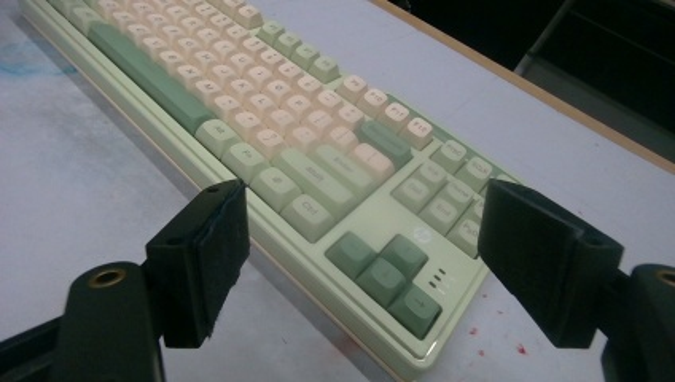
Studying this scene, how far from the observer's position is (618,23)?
48.68 inches

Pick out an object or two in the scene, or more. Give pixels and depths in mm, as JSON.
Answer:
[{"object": "keyboard", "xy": [319, 159], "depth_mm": 198}]

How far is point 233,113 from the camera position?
0.676 feet

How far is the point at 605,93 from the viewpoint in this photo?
1349mm

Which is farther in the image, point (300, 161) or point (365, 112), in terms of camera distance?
point (365, 112)

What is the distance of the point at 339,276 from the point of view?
0.160 metres

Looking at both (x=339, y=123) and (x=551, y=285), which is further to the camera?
(x=339, y=123)

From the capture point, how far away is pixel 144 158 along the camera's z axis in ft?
0.663

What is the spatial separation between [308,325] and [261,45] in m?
0.198

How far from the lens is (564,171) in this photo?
0.317m

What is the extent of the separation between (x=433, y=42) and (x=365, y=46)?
114 millimetres

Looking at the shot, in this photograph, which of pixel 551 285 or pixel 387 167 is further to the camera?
pixel 387 167

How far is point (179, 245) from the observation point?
2.57 inches

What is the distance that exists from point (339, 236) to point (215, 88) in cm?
12.3

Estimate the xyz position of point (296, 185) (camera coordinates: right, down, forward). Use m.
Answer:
(-0.021, -0.003, 0.181)

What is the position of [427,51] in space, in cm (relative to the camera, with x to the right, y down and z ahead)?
(10.9, -16.8, 41.6)

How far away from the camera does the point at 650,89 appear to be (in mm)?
1260

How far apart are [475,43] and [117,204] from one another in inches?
69.93
